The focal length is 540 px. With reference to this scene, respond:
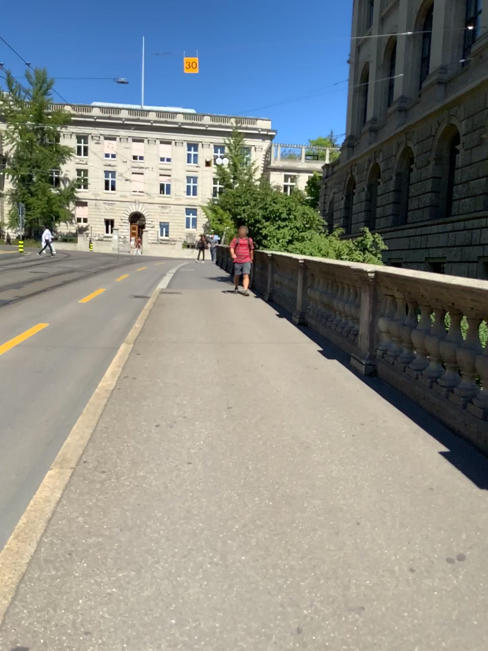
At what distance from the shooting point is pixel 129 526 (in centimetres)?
255

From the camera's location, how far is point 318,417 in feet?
13.3

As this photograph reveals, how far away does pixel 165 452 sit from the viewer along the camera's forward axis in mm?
3357

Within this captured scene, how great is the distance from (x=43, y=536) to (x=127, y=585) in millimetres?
568

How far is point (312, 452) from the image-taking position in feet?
11.3

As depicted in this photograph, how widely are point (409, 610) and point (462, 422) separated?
1.92 m

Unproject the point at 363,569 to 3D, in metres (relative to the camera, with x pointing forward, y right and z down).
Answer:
(2.25, 0.49, 1.03)

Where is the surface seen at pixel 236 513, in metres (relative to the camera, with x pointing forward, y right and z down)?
(2.70, -0.04, 0.95)

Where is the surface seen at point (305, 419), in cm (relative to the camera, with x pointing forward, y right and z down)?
(401, 45, 71)

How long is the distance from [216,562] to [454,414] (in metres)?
2.23

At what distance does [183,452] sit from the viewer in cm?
338

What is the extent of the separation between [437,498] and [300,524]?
78 centimetres

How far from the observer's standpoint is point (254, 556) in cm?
234

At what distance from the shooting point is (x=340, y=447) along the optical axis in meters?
3.51

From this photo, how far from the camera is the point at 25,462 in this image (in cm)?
337

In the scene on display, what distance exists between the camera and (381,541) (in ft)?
8.05
